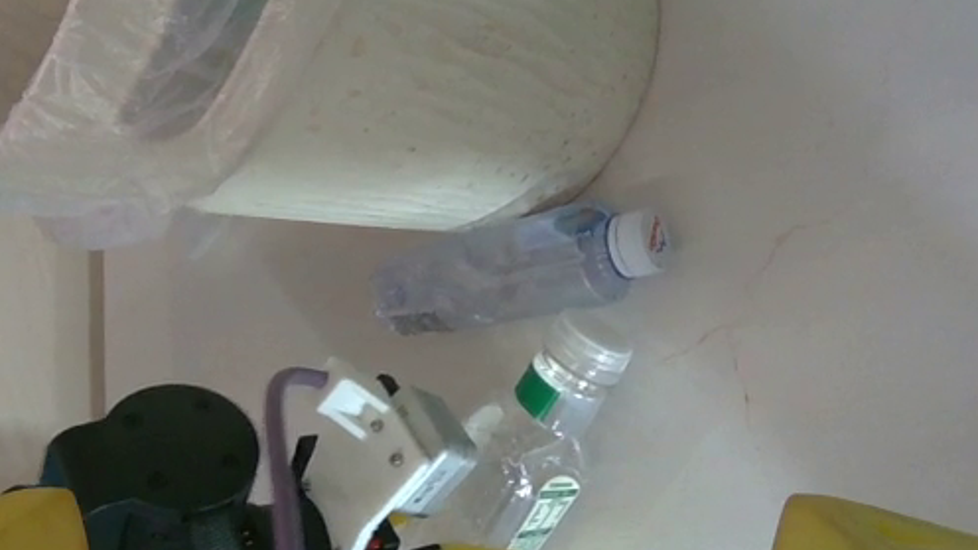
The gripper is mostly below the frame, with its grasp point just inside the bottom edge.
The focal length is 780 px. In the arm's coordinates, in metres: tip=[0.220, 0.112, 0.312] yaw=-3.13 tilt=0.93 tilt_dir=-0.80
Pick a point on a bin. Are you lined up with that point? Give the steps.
Bin: at (383, 36)
Going straight down, the gripper lands at: (930, 424)
Offset right in the picture: about -0.119 m
Offset up in the picture: about 0.135 m
Picture right, in the arm's axes = (cos(yaw), sin(yaw)) = (cos(-3.13), sin(-3.13)) = (-1.000, -0.012)
Picture up, in the arm's axes = (-sin(yaw), cos(yaw)) = (0.012, -1.000)
Move = offset right * picture right + offset up * picture up = -0.119 * (-1.000, -0.012) + 0.135 * (0.012, -1.000) = (0.121, -0.134) m
Target = tip + move = (0.220, 0.112) + (0.121, -0.134) = (0.341, -0.022) m
Distance to move = sqrt(0.121^2 + (-0.134)^2) = 0.181 m
Lined up (within 0.02 m)? 0.181 >= 0.02, so no
